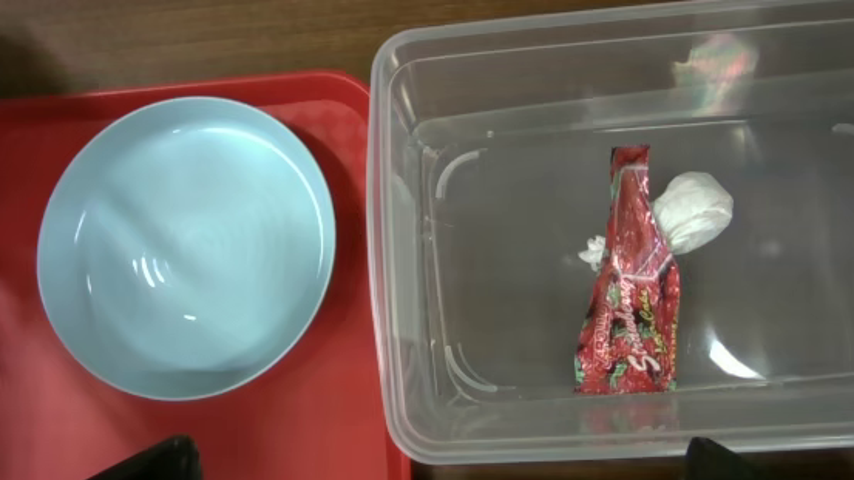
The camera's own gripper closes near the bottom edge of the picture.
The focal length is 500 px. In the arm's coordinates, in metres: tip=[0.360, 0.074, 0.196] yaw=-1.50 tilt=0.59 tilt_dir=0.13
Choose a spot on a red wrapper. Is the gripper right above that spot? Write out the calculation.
Red wrapper: pixel (624, 355)
Where the gripper would land: (452, 389)
Error right in the image ≈ 0.094 m
Error up in the image ≈ 0.020 m
Image right, in the arm's axes = (cos(yaw), sin(yaw)) = (cos(-1.50), sin(-1.50)) = (0.071, -0.997)
Image up, in the arm's axes = (-sin(yaw), cos(yaw)) = (0.997, 0.071)
Move = error right * image right + error up * image up = 0.094 * (0.071, -0.997) + 0.020 * (0.997, 0.071) = (0.027, -0.092) m
Target = tip + move = (0.360, 0.074) + (0.027, -0.092) = (0.387, -0.018) m
Distance to move = sqrt(0.027^2 + (-0.092)^2) = 0.096 m
Lined up (within 0.02 m)? 0.096 >= 0.02, so no
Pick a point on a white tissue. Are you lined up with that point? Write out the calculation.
White tissue: pixel (694, 206)
Where the gripper would land: (452, 389)
Error right in the image ≈ 0.129 m
Error up in the image ≈ 0.101 m
Image right, in the arm's axes = (cos(yaw), sin(yaw)) = (cos(-1.50), sin(-1.50)) = (0.071, -0.997)
Image up, in the arm's axes = (-sin(yaw), cos(yaw)) = (0.997, 0.071)
Move = error right * image right + error up * image up = 0.129 * (0.071, -0.997) + 0.101 * (0.997, 0.071) = (0.110, -0.121) m
Target = tip + move = (0.360, 0.074) + (0.110, -0.121) = (0.470, -0.047) m
Distance to move = sqrt(0.110^2 + (-0.121)^2) = 0.164 m
Lined up (within 0.02 m)? 0.164 >= 0.02, so no
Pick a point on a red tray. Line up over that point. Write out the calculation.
Red tray: pixel (301, 460)
Where the gripper would land: (452, 389)
Error right in the image ≈ -0.088 m
Error up in the image ≈ -0.042 m
Image right, in the arm's axes = (cos(yaw), sin(yaw)) = (cos(-1.50), sin(-1.50)) = (0.071, -0.997)
Image up, in the arm's axes = (-sin(yaw), cos(yaw)) = (0.997, 0.071)
Move = error right * image right + error up * image up = -0.088 * (0.071, -0.997) + (-0.042) * (0.997, 0.071) = (-0.048, 0.085) m
Target = tip + move = (0.360, 0.074) + (-0.048, 0.085) = (0.312, 0.159) m
Distance to move = sqrt((-0.048)^2 + 0.085^2) = 0.098 m
Already lined up (within 0.02 m)? 0.098 >= 0.02, so no
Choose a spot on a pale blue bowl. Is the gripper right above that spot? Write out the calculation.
Pale blue bowl: pixel (186, 253)
Where the gripper would land: (452, 389)
Error right in the image ≈ -0.169 m
Error up in the image ≈ 0.081 m
Image right, in the arm's axes = (cos(yaw), sin(yaw)) = (cos(-1.50), sin(-1.50)) = (0.071, -0.997)
Image up, in the arm's axes = (-sin(yaw), cos(yaw)) = (0.997, 0.071)
Move = error right * image right + error up * image up = -0.169 * (0.071, -0.997) + 0.081 * (0.997, 0.071) = (0.069, 0.174) m
Target = tip + move = (0.360, 0.074) + (0.069, 0.174) = (0.429, 0.248) m
Distance to move = sqrt(0.069^2 + 0.174^2) = 0.187 m
Lined up (within 0.02 m)? 0.187 >= 0.02, so no
